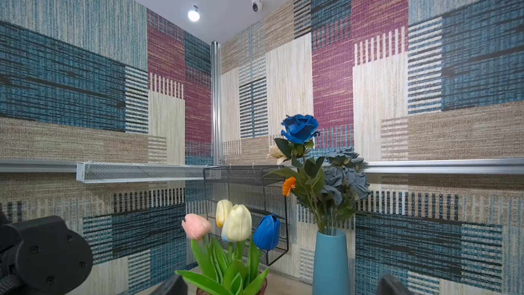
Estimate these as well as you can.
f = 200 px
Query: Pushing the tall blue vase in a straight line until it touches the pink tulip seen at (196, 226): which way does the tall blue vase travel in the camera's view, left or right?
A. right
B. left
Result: B
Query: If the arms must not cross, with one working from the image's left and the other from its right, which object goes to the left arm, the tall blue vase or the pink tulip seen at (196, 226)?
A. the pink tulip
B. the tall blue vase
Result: A
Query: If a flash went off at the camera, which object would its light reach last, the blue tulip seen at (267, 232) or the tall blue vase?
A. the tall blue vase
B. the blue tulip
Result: A
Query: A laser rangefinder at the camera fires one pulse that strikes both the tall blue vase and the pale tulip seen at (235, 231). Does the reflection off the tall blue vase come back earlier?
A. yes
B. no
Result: B
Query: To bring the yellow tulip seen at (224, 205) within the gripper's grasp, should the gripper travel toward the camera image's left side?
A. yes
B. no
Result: A
